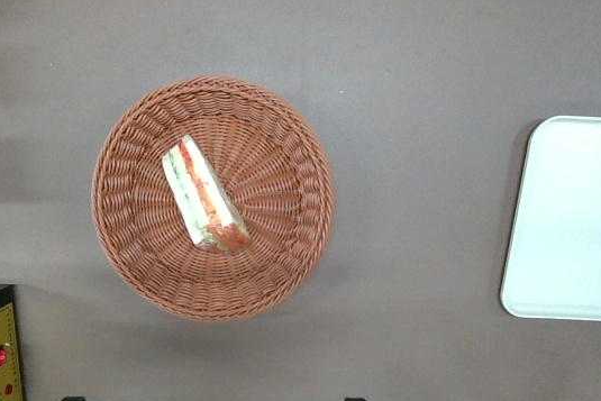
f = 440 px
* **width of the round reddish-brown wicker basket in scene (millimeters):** 292
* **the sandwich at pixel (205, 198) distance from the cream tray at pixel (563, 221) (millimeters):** 474
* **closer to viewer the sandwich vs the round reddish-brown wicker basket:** sandwich
